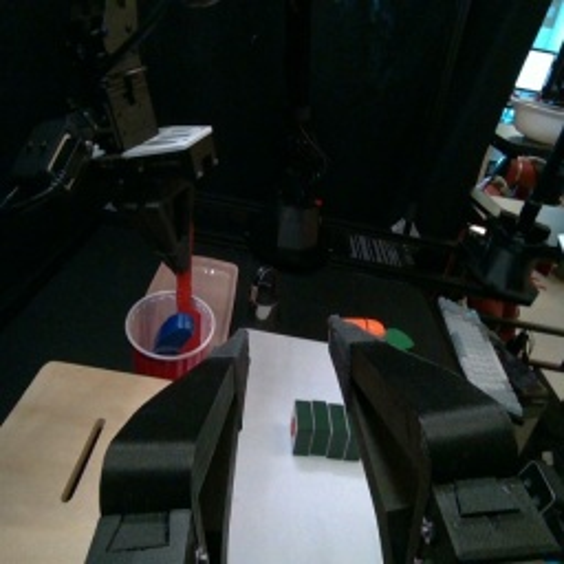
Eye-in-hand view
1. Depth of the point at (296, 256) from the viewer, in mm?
around 717 mm
